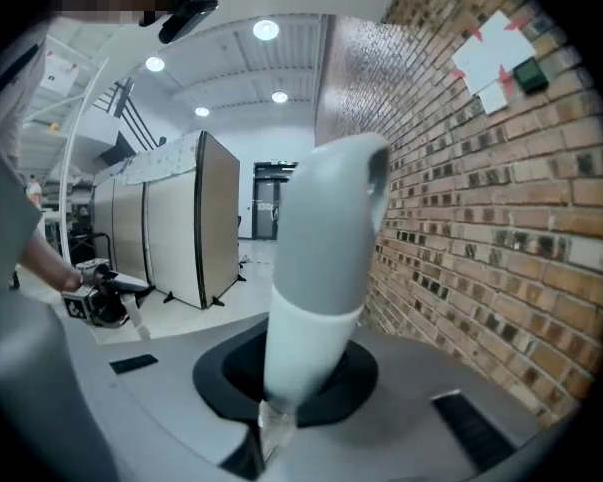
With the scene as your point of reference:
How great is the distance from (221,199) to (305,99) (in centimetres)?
605.1

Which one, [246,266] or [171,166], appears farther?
[246,266]

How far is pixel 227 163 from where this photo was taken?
1.535m

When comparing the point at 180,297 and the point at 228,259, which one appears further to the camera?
the point at 228,259

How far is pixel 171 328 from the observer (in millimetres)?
930

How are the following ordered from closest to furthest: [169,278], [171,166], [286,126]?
1. [171,166]
2. [169,278]
3. [286,126]

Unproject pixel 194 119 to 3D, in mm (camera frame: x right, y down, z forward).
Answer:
(-4472, -5192, 4430)

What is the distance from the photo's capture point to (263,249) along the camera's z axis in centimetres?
420.0

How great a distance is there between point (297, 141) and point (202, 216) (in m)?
5.408

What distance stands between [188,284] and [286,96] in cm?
591.5

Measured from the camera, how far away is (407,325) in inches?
24.59

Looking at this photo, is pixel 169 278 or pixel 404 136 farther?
pixel 169 278

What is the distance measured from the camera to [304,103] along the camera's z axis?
4800mm

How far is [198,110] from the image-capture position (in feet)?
12.108

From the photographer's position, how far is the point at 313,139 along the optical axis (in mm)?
5174

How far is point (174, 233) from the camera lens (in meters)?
1.194

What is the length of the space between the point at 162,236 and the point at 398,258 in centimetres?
205.1

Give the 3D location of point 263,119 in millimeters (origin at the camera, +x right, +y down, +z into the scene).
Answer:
(-1427, -4795, 4855)

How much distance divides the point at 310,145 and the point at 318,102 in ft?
5.270

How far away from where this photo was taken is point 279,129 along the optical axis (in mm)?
5019

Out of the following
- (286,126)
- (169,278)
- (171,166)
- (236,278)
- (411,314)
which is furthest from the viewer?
(286,126)

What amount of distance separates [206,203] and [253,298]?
1.170 metres

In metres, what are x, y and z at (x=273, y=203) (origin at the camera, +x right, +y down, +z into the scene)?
(-1.076, -1.453, 5.673)
